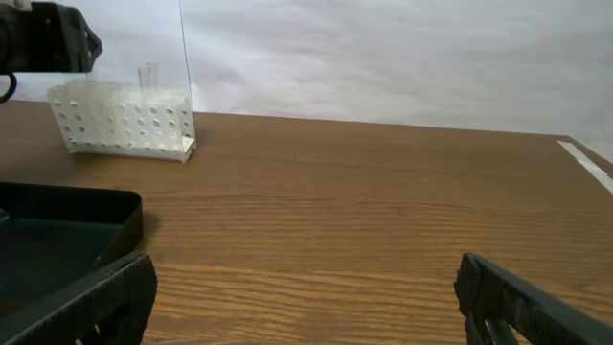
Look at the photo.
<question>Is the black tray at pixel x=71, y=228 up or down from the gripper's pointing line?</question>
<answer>It's down.</answer>
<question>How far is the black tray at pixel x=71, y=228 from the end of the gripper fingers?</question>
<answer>Distance is 34.6 cm.</answer>
